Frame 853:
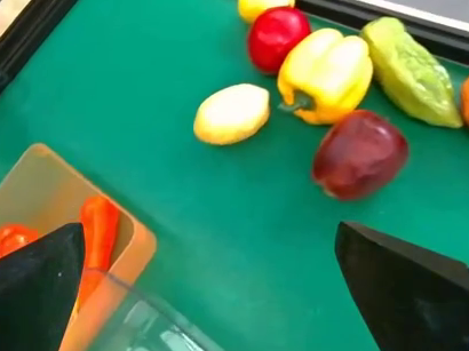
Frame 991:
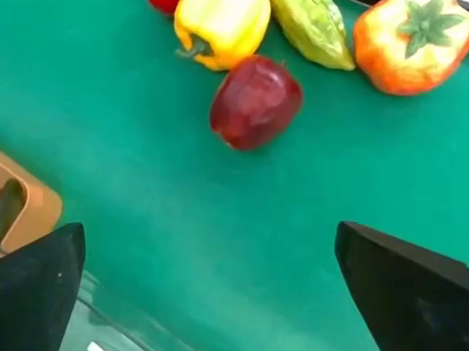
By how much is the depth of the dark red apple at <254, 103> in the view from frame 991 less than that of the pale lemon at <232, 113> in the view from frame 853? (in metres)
0.079 m
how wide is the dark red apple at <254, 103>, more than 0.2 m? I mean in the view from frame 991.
no
